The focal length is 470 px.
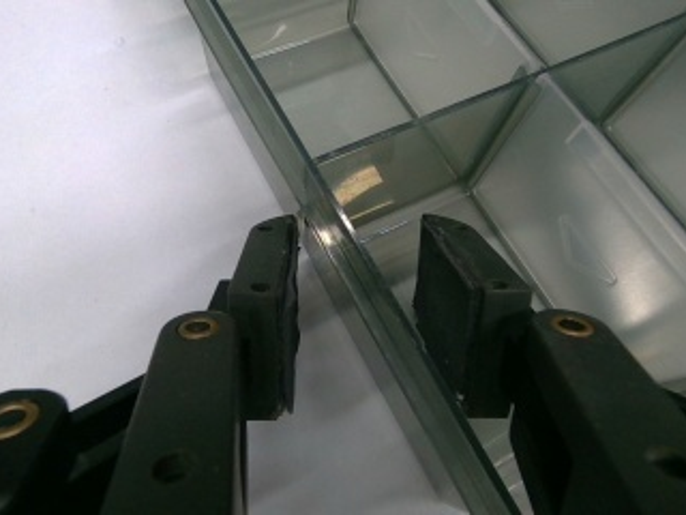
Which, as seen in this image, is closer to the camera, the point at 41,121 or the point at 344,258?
the point at 344,258

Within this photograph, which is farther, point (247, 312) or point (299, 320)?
point (299, 320)

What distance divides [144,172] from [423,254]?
0.08m

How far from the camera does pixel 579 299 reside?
0.10 m

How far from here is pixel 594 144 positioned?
0.08 meters

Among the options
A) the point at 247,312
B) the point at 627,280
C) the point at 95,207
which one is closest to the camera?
the point at 247,312

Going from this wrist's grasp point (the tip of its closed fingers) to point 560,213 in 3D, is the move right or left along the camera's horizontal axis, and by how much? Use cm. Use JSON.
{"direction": "right", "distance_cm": 3.9}

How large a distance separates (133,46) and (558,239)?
0.419 feet

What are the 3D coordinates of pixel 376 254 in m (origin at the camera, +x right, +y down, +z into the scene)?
(0.008, -0.001, 0.116)

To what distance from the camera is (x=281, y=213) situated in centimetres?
11.9

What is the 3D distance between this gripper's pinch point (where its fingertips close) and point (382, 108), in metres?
0.05

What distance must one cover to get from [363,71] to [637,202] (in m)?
0.09

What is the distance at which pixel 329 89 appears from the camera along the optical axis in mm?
134

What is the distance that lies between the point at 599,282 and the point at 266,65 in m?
0.10

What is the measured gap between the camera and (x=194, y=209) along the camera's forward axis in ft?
0.38

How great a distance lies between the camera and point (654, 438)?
47mm

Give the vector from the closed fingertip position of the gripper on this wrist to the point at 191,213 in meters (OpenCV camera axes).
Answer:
(-0.045, -0.013, 0.004)

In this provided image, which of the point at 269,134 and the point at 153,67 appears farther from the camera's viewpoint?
the point at 153,67

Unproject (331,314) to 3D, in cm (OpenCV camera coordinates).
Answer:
(-0.3, 1.3, 10.9)

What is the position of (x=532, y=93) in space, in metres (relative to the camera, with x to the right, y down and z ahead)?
(0.036, -0.031, 0.089)

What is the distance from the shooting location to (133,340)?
0.337ft

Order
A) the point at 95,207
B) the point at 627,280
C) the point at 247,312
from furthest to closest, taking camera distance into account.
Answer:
1. the point at 95,207
2. the point at 627,280
3. the point at 247,312

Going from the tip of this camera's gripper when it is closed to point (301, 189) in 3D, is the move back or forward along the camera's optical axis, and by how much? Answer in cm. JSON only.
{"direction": "back", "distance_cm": 2.9}

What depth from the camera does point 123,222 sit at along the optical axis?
0.372 feet

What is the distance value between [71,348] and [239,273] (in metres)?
0.05

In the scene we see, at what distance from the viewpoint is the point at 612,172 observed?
0.271 ft
